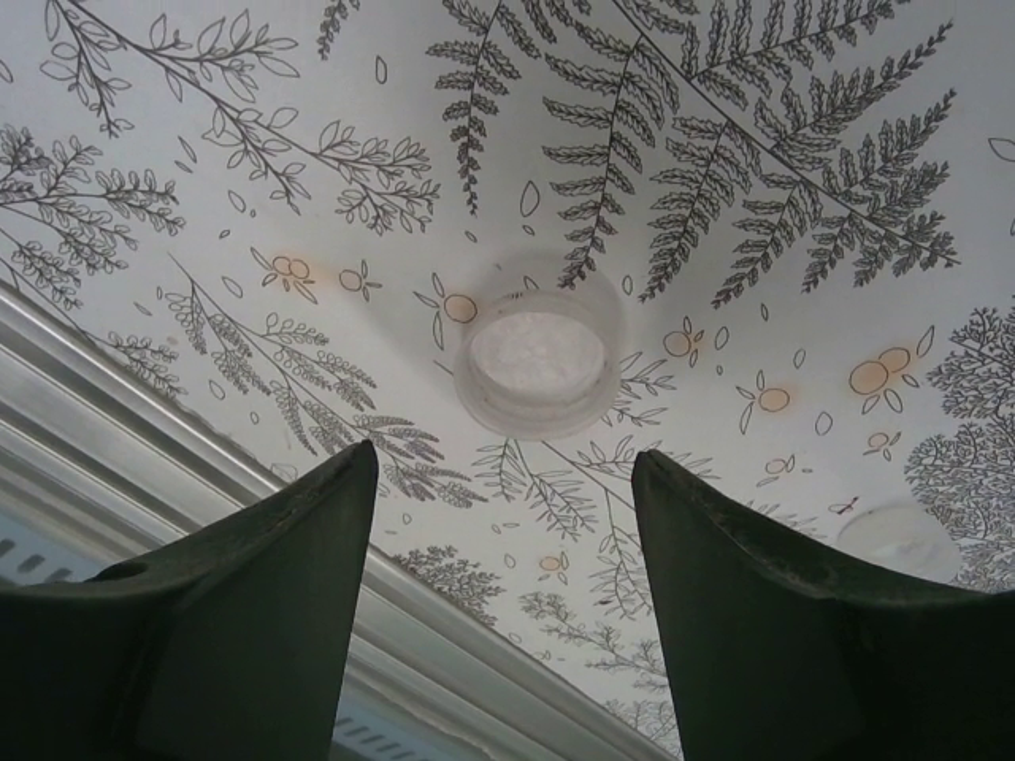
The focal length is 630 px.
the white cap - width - 0.04 meters.
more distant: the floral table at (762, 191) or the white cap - The white cap.
